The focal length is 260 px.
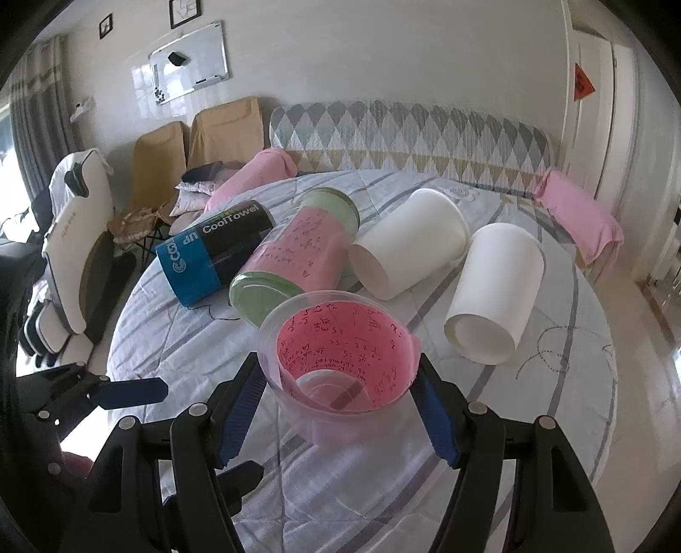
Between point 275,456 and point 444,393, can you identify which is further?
point 275,456

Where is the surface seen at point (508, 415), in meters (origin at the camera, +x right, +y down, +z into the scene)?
(0.111, 0.080, 0.129)

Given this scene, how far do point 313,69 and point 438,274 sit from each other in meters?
1.42

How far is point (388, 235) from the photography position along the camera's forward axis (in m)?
0.19

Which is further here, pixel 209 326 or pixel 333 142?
pixel 333 142

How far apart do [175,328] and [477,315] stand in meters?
0.23

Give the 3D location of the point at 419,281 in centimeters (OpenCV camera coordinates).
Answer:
(7.3, -0.8, 22.3)

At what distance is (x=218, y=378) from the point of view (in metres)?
0.17

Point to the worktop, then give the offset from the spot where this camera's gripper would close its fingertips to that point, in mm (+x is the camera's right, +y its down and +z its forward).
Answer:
(297, 488), offset (-22, 72, -15)

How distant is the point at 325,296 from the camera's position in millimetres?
126

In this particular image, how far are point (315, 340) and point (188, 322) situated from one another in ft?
0.47

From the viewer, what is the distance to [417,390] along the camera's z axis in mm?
100

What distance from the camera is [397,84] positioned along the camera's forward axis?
3.410ft

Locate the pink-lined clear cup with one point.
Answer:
[340,365]

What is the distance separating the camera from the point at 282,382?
0.10 m

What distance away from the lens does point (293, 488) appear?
0.11 meters

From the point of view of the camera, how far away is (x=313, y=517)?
3.98 inches

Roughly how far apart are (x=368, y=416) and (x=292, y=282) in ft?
0.29

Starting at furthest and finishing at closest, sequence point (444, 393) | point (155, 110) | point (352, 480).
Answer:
point (155, 110) > point (352, 480) > point (444, 393)
